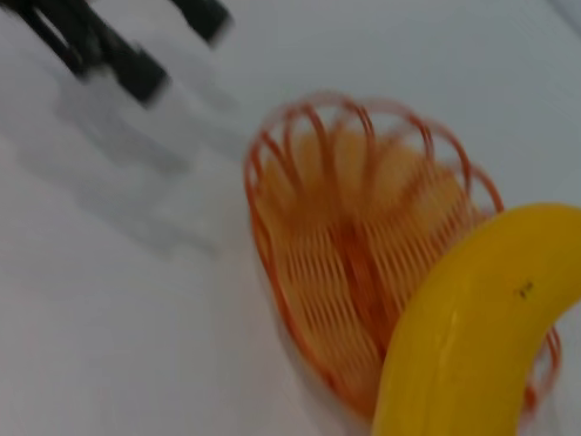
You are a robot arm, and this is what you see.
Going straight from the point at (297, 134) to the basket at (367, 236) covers 6.4 centimeters.
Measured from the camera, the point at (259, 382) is 30.3 centimeters away.
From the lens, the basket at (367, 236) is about 35.7 centimeters away.
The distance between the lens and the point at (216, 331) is 31.4 centimeters.
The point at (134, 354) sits 30.0 centimeters from the camera.
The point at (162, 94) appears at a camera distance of 40.8 centimeters.
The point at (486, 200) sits 40.4 centimeters from the camera.
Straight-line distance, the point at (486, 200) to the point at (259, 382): 17.9 centimeters.
